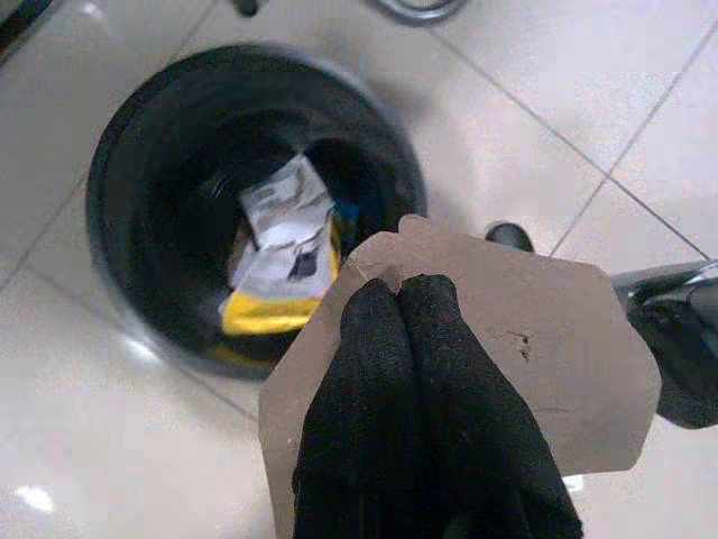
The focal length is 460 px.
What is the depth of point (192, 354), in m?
0.369
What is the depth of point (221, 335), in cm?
46.5
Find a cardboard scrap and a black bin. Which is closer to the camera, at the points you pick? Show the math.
Cardboard scrap: pixel (572, 359), depth ≈ 12.7 cm
Black bin: pixel (147, 191), depth ≈ 39.7 cm
Comparison: 12.7 < 39.7
Closer to the camera: cardboard scrap
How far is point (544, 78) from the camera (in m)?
0.631
